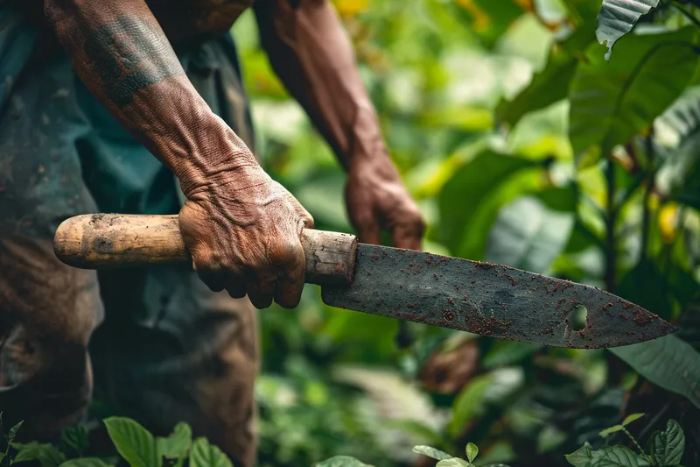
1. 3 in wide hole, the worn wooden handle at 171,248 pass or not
yes
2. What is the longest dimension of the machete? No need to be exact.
approximately 19 in
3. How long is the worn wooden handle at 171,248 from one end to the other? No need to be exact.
approximately 9 in
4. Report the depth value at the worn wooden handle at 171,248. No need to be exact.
approximately 35 in
